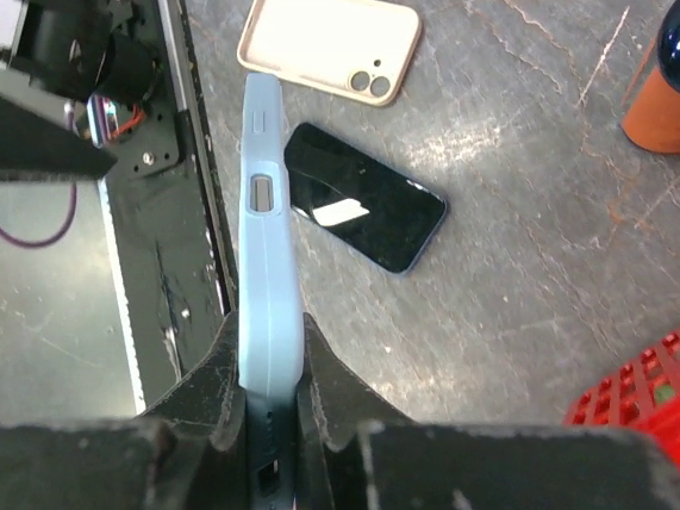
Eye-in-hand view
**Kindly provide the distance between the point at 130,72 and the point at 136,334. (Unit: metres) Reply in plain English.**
Taking depth into account, the point at 130,72 and the point at 136,334 are 0.255 m apart.

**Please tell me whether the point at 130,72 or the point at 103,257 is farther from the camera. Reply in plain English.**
Between the point at 130,72 and the point at 103,257, the object deeper in the scene is the point at 103,257.

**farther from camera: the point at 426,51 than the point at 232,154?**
No

